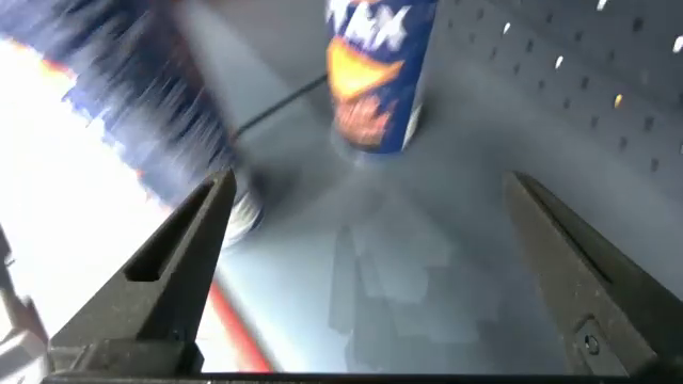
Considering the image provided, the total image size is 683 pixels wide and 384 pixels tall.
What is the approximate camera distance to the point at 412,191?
0.260 m

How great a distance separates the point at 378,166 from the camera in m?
0.269

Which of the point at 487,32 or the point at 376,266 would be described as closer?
the point at 376,266

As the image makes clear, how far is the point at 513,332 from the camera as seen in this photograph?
21.6cm

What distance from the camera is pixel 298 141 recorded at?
0.282m

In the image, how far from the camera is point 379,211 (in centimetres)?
25.3

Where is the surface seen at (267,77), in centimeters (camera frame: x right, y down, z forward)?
(-6.7, -10.4, 31.4)

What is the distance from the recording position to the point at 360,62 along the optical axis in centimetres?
18.8

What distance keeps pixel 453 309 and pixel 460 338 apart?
17 millimetres

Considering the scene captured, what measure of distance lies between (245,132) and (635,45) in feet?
0.914

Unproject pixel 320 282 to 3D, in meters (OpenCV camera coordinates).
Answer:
(-0.014, 0.058, 0.230)

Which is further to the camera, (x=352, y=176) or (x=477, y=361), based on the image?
(x=352, y=176)

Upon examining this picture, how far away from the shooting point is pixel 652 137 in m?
0.251

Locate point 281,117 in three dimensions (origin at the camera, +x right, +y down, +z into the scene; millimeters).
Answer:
(-50, -63, 293)

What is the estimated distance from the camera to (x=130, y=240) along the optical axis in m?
0.261

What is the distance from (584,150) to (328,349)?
0.804 feet

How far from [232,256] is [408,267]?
0.119 m

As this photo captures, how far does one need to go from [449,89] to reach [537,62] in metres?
0.070

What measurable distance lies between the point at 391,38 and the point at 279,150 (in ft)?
0.453

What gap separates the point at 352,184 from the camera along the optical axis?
26.3 cm
